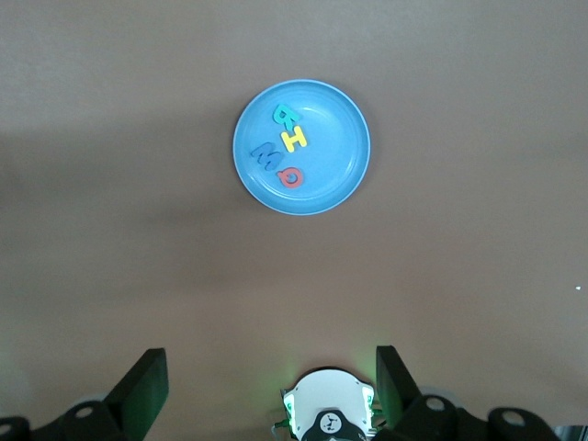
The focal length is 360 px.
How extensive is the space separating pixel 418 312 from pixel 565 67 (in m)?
0.445

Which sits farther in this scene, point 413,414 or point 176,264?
point 176,264

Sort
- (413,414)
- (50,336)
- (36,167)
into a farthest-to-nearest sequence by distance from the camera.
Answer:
(50,336)
(36,167)
(413,414)

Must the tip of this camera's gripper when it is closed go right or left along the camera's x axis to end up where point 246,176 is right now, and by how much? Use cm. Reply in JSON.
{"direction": "left", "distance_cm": 6.3}

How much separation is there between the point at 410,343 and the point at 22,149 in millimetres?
740

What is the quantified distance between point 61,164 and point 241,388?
21.07 inches

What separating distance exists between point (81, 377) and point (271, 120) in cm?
64.7

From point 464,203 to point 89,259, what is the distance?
0.636 metres

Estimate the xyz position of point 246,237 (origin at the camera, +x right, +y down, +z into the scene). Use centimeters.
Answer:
(-8.2, 2.6, 59.3)

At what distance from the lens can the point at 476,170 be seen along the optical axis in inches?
21.63

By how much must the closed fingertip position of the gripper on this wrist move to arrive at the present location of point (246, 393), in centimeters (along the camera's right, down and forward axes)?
(-9.3, 30.1, 57.9)

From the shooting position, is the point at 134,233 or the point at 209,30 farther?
the point at 134,233

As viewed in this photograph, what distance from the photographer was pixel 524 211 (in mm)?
578

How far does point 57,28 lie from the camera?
0.464 meters

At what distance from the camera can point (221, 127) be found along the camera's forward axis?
51.9 centimetres

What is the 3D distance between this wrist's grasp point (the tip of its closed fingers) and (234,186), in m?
0.418

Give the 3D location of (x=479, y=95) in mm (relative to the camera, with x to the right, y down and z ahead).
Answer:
(261, -181, 503)

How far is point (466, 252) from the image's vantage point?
609mm

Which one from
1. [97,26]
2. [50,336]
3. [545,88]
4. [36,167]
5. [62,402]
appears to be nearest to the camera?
[97,26]

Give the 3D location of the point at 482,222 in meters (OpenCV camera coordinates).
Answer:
(0.310, 0.001, 0.586)

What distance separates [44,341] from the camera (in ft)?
2.232

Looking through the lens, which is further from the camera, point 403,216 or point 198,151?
point 403,216

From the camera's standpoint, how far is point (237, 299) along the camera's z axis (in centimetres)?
64.4

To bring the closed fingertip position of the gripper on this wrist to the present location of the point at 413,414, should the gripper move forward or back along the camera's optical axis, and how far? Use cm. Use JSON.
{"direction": "back", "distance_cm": 6.4}

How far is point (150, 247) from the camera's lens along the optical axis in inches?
23.60

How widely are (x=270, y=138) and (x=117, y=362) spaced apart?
0.545m

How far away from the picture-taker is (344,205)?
0.571 m
